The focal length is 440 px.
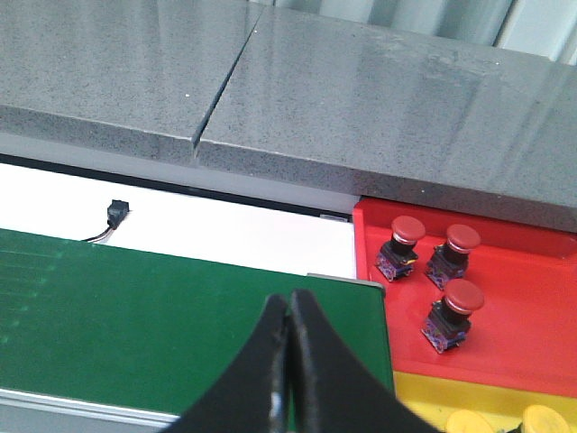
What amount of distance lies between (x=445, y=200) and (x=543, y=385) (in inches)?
9.02

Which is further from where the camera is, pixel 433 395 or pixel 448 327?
pixel 448 327

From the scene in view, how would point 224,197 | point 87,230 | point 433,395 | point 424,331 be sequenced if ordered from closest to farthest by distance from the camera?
1. point 433,395
2. point 424,331
3. point 87,230
4. point 224,197

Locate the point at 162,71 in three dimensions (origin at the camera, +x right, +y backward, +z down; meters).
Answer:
(-0.183, -0.665, -0.200)

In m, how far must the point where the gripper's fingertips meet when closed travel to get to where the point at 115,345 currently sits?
0.277

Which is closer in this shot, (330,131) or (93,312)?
(93,312)

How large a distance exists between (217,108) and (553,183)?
455mm

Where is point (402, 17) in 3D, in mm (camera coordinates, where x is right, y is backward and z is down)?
(274, -1048, -441)

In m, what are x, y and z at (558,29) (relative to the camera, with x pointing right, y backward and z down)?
(0.615, -1.009, -0.398)

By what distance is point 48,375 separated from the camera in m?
0.320

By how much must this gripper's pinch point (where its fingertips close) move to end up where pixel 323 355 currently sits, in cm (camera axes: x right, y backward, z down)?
(0.4, 3.5, -0.5)

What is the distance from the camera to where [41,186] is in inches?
22.70

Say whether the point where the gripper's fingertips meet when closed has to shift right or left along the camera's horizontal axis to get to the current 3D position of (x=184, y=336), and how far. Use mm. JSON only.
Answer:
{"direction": "left", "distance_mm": 85}

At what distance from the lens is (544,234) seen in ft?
1.934

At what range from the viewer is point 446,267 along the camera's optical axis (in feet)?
1.707

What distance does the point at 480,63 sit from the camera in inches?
36.45

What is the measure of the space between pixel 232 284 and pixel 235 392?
1.126ft

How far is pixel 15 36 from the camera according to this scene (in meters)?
0.681

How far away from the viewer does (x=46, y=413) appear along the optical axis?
0.320 m

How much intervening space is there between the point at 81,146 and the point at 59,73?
0.417 ft

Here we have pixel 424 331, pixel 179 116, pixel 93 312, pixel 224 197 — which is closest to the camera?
pixel 93 312

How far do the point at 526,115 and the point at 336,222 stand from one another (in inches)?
15.79

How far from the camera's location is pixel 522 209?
1.841 ft

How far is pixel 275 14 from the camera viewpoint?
96.6cm

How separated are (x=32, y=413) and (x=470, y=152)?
0.576m

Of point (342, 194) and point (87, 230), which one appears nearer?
point (87, 230)

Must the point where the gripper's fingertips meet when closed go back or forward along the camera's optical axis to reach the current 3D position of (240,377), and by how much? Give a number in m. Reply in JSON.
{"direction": "back", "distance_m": 0.041}
